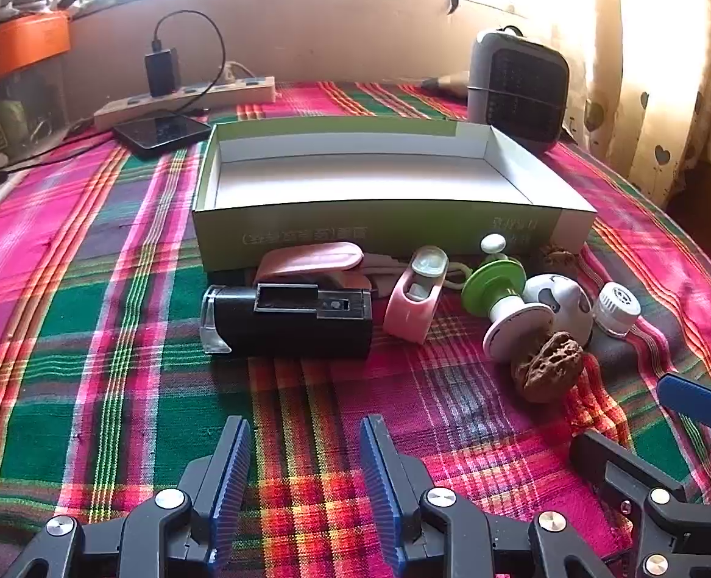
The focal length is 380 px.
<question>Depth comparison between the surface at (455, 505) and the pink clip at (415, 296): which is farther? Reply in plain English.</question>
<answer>When the surface at (455, 505) and the pink clip at (415, 296) are compared by camera distance, the farther is the pink clip at (415, 296).</answer>
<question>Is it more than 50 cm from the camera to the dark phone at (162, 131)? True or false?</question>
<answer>False</answer>
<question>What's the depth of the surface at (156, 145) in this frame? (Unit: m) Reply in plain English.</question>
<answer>The distance from the camera to the surface at (156, 145) is 0.296 m.</answer>
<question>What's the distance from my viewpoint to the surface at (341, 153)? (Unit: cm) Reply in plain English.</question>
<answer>The surface at (341, 153) sits 29.6 cm from the camera.</answer>
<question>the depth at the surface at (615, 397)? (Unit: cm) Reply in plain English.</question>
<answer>The surface at (615, 397) is at a depth of 14.3 cm.</answer>
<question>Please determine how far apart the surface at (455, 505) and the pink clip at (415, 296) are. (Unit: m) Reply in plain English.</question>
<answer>Going straight from the surface at (455, 505) to the pink clip at (415, 296) covers 0.094 m.</answer>
